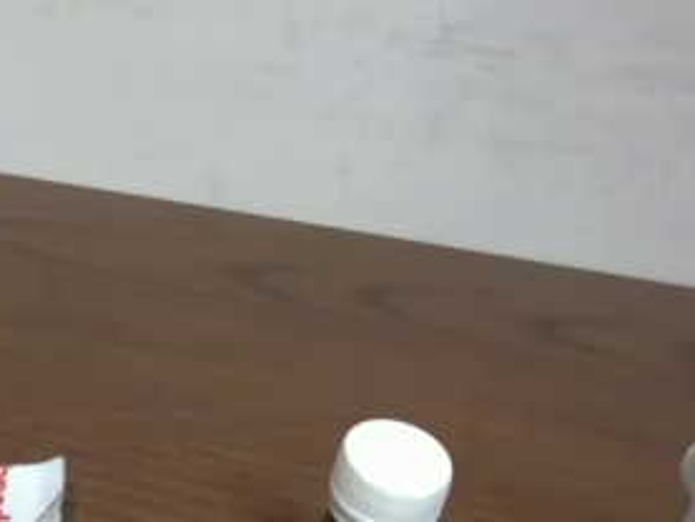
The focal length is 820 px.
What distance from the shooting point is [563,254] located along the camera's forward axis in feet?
2.15

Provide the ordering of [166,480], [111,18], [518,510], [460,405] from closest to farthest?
[166,480]
[518,510]
[460,405]
[111,18]

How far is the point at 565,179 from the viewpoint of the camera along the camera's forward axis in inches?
24.84

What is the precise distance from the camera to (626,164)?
0.63 metres

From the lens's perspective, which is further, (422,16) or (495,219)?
(495,219)

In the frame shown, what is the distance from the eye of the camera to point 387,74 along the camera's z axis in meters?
0.60

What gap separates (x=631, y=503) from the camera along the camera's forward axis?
0.41 meters

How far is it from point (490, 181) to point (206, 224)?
208mm

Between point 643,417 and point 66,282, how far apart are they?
13.58 inches

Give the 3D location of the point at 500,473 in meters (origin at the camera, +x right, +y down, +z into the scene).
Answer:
(0.073, 0.104, 0.414)

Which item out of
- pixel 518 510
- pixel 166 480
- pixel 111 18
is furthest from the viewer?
pixel 111 18

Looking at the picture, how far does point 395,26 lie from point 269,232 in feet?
0.54

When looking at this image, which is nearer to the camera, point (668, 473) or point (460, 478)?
point (460, 478)

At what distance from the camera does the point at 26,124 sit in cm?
60.9

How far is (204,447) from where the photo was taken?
377mm

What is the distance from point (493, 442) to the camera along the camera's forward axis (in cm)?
43.5

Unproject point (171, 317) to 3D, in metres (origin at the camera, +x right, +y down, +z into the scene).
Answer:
(-0.105, 0.033, 0.479)

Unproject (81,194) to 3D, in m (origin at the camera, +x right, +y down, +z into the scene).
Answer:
(-0.207, -0.053, 0.615)

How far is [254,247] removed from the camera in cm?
59.0

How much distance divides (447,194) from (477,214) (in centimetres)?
2.7

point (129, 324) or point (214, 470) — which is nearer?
point (214, 470)

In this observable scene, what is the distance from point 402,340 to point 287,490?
167 millimetres

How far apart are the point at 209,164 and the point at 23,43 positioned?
0.17 metres
